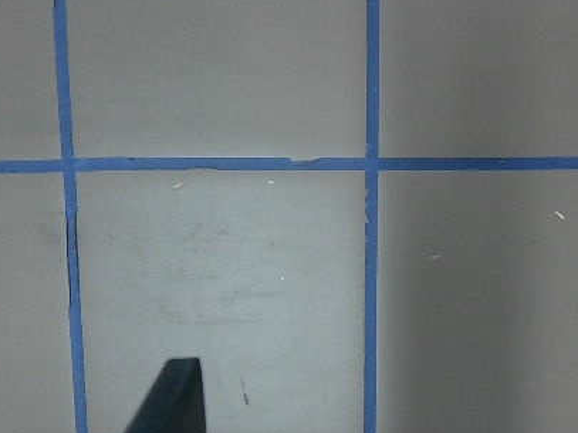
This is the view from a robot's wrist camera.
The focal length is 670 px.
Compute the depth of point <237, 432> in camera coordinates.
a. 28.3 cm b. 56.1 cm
b
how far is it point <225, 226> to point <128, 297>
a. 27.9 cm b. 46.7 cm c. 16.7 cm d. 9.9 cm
d
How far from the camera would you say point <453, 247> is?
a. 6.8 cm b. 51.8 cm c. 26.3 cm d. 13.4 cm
b
